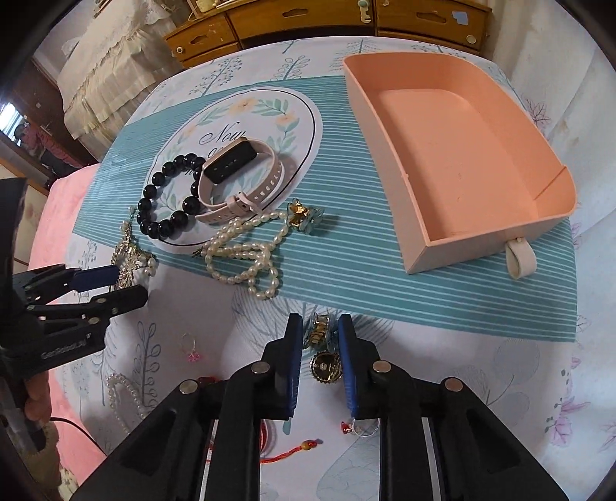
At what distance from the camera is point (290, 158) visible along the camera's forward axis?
16.8 cm

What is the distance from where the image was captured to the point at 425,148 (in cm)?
14.9

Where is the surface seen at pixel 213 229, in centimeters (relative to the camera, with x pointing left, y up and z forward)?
(7.9, 2.7, 16.5)

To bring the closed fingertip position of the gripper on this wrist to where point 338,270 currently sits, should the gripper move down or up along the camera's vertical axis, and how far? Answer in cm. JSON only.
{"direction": "up", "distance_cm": 3.4}

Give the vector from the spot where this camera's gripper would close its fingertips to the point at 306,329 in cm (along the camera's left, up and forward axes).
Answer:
(0.8, -0.1, 0.3)

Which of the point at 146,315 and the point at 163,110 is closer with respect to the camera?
the point at 146,315

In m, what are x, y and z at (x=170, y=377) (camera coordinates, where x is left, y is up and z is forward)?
(0.113, -0.085, 0.140)

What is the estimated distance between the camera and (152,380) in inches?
5.57

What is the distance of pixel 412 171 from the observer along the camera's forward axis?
0.14 metres

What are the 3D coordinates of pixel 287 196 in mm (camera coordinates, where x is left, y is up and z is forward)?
(21, 48, 159)

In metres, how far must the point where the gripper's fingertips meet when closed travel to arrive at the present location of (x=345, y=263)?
0.04

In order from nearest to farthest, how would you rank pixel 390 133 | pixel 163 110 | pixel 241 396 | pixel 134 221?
pixel 241 396 < pixel 390 133 < pixel 134 221 < pixel 163 110

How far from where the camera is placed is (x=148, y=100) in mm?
301

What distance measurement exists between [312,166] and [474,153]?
13.1 cm

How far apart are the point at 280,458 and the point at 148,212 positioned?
232 mm

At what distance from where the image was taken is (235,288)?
148 millimetres

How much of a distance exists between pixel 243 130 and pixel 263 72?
0.410 ft

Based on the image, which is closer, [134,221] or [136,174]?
[134,221]

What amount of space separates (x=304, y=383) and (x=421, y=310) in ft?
0.26

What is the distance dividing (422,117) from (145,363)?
0.31 metres

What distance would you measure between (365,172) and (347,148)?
28 mm

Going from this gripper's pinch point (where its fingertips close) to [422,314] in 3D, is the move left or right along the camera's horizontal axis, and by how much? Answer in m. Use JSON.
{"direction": "right", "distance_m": 0.058}

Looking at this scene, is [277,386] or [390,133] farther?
[390,133]

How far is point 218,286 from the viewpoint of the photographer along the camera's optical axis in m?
0.15

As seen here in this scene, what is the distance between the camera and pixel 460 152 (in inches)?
5.63

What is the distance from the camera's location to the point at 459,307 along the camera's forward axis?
12.0cm

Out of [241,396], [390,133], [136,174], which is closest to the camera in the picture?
[241,396]
